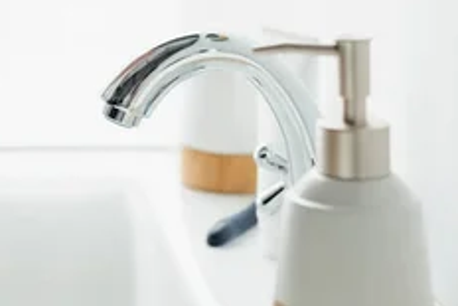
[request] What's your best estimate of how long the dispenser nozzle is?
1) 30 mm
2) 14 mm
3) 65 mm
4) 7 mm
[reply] 3
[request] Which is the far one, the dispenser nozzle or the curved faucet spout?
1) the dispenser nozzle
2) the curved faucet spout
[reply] 2
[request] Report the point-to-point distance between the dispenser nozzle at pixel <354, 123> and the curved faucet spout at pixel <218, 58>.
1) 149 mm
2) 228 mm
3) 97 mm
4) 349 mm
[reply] 1
